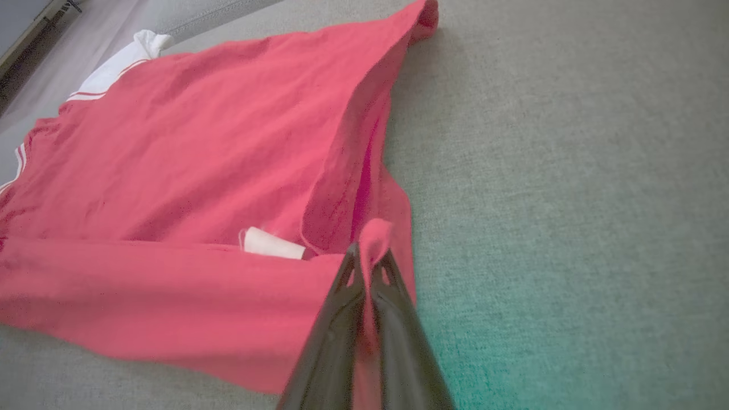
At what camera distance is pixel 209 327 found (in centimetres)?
13.3

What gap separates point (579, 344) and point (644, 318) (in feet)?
0.090

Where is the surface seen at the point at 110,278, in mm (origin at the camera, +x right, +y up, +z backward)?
(-131, -26, -140)

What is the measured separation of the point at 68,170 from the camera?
23.4 centimetres

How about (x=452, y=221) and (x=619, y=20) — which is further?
(x=619, y=20)

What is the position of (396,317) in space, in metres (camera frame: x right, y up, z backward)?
(0.008, -0.022, -0.070)

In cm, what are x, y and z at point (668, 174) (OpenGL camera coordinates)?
(13.7, 2.4, -12.0)

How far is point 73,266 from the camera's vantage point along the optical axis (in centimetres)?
14.8

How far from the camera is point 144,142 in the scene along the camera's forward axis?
211mm

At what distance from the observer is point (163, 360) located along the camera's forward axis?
143mm

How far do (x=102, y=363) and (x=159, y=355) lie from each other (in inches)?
2.10

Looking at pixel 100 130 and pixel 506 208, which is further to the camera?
pixel 100 130

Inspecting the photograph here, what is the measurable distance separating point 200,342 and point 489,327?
13.3 centimetres

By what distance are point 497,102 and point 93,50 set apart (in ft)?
7.706

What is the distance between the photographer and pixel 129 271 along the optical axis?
138 mm

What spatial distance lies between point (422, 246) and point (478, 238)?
1.00 inches

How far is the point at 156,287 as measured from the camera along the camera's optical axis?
13.4 cm

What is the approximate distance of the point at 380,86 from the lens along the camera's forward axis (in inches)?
5.99

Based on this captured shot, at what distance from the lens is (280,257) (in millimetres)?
120

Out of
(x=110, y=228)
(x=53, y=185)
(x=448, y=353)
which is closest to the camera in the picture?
(x=448, y=353)

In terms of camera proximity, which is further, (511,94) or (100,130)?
(100,130)

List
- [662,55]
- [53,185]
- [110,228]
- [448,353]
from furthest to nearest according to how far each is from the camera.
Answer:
[53,185] → [110,228] → [662,55] → [448,353]

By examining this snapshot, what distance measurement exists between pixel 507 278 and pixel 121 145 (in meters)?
0.293
